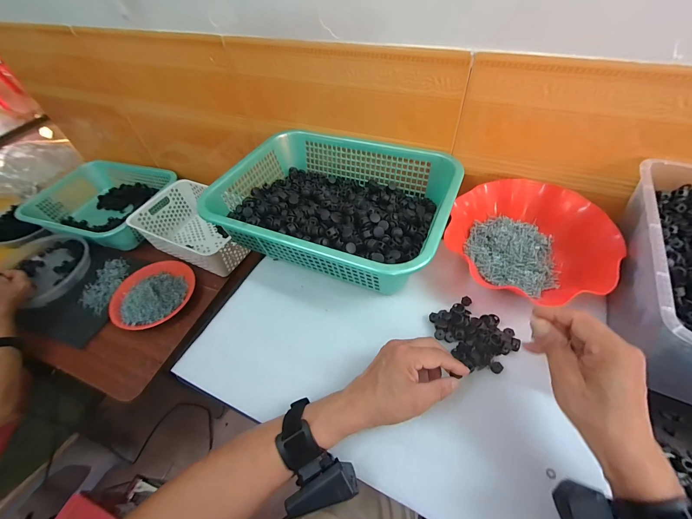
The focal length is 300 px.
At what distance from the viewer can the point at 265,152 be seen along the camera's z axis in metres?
0.61

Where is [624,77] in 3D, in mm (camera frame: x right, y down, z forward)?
(351, -230, 380)

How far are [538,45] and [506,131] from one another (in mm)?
140

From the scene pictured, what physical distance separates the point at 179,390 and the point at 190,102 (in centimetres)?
98.4

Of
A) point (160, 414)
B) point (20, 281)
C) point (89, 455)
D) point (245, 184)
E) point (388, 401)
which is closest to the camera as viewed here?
point (388, 401)

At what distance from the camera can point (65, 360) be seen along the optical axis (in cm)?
71.3

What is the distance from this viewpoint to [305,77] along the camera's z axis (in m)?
0.57

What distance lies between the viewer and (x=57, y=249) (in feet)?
2.92

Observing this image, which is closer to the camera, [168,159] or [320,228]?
[320,228]

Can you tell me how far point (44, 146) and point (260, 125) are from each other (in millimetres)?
1220

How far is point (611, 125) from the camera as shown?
422 millimetres

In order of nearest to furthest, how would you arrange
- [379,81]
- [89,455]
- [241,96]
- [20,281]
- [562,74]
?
[562,74] < [379,81] < [241,96] < [20,281] < [89,455]

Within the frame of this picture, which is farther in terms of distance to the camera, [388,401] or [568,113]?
[568,113]

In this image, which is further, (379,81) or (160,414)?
(160,414)

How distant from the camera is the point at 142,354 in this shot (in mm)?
653

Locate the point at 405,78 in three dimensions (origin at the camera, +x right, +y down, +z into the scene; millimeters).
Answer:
(96, -295, 491)

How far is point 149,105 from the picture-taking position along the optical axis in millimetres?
934

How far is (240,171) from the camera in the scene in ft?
1.86

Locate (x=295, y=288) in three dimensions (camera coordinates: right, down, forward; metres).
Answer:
(-0.082, 0.047, 0.491)

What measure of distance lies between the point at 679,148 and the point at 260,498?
2.201ft

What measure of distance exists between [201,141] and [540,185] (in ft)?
3.33

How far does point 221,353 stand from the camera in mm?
439

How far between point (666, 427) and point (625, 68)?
0.43 metres
